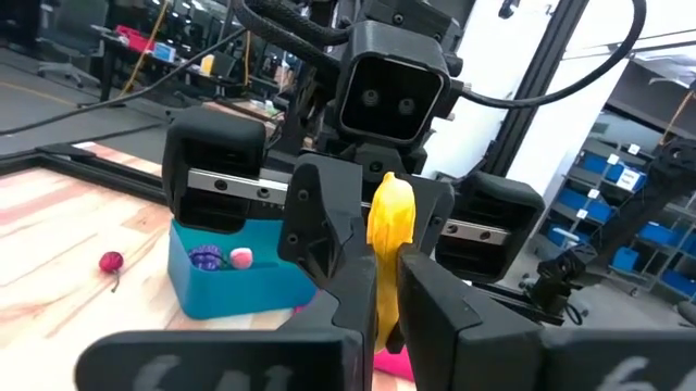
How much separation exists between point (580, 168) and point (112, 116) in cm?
520.2

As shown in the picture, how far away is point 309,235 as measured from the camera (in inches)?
6.46

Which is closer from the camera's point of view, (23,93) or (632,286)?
(23,93)

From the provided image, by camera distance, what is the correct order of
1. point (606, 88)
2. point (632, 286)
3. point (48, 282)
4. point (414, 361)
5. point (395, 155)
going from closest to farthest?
point (414, 361) → point (395, 155) → point (48, 282) → point (606, 88) → point (632, 286)

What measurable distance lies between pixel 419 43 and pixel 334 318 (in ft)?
0.497

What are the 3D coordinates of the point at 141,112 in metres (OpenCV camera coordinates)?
(-2.463, -1.016, 4.100)

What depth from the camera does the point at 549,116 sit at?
3735 millimetres

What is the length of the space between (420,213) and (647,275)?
5.670 meters

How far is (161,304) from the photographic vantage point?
383mm

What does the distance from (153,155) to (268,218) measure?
10.893 feet

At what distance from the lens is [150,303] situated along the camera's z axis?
14.92 inches

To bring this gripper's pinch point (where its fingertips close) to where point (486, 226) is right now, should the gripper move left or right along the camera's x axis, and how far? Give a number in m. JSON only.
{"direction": "right", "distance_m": 0.063}

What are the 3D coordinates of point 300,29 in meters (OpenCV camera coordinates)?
(-0.027, -0.091, 0.188)

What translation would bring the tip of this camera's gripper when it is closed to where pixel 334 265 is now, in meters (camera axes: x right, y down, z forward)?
(-0.017, 0.008, 0.034)

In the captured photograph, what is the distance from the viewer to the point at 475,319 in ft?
0.200

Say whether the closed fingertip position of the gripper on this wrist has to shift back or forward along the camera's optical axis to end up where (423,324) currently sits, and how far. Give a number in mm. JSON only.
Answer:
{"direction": "back", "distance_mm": 34}

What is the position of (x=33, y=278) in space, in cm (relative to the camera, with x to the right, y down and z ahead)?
(-32.2, 8.1, 35.2)

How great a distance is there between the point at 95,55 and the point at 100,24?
1.132 feet

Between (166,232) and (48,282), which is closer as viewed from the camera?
(48,282)

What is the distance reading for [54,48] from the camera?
3.927 meters

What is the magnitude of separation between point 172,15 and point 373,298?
4.652 metres

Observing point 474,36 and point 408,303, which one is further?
point 474,36

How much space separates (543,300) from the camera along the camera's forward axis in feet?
2.373

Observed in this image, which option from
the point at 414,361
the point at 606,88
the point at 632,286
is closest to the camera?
the point at 414,361

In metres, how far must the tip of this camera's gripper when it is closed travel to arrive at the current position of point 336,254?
0.035

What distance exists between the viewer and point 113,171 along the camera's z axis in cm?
62.2

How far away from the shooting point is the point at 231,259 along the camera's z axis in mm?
478
